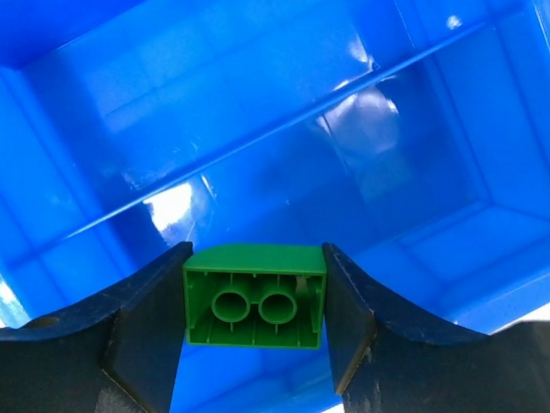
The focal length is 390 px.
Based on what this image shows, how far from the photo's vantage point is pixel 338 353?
110 millimetres

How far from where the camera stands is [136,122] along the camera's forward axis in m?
0.192

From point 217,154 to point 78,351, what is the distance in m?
0.142

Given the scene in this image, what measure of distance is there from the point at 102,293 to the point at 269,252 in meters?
0.058

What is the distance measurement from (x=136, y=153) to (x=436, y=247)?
15.2 centimetres

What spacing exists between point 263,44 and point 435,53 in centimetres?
8.0

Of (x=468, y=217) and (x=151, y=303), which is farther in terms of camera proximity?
(x=468, y=217)

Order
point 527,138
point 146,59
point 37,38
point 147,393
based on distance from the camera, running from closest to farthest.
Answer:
point 147,393, point 527,138, point 37,38, point 146,59

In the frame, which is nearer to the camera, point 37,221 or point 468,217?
point 37,221

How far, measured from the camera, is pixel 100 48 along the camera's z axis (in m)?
0.184

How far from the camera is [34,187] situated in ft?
0.511

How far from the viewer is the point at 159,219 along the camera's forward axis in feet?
0.659

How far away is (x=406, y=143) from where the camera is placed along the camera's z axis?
0.200 metres

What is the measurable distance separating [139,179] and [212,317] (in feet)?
0.306

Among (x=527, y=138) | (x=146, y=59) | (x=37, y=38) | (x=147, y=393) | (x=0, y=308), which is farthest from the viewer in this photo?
(x=146, y=59)

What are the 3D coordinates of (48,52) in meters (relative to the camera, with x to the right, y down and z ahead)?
(-0.107, -0.073, 0.182)

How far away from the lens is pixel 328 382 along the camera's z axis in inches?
5.32

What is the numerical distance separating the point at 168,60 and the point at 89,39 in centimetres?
3.8

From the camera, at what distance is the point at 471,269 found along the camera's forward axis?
0.155 meters

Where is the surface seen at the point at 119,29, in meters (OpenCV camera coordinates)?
(-0.074, -0.084, 0.183)

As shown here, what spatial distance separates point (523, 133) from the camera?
14.7 centimetres

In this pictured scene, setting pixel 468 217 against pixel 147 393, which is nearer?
pixel 147 393

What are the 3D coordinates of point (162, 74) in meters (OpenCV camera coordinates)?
(-0.054, -0.064, 0.188)
